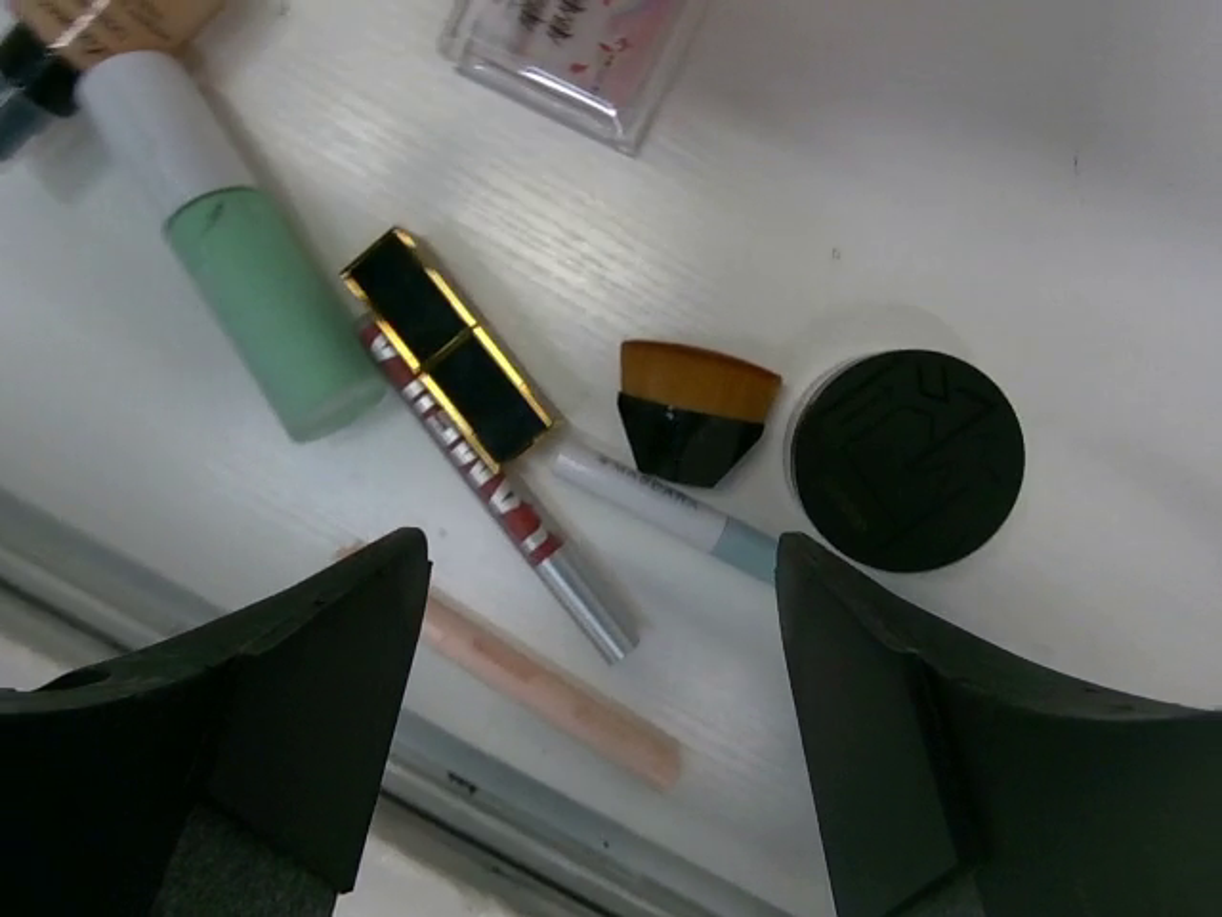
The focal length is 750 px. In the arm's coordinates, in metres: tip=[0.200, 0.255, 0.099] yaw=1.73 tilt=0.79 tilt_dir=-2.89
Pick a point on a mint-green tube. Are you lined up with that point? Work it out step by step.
Mint-green tube: at (277, 306)
Spot straight below the gripper: (636, 493)
Gap right in the picture ~ -0.101 m
Gap up in the picture ~ 0.055 m
Picture right, in the arm's axes = (cos(yaw), sin(yaw)) = (cos(1.73), sin(1.73)) = (-0.159, 0.987)
Picture up, in the arm's axes = (-sin(yaw), cos(yaw)) = (-0.987, -0.159)
Move = gap right * picture right + gap up * picture up = -0.101 * (-0.159, 0.987) + 0.055 * (-0.987, -0.159) = (-0.038, -0.108) m
Target = tip + move = (0.200, 0.255) + (-0.038, -0.108) = (0.162, 0.147) m
Length of the move = sqrt((-0.038)**2 + (-0.108)**2) = 0.114 m
Lined up (within 0.02 m)? 0.114 >= 0.02, so no
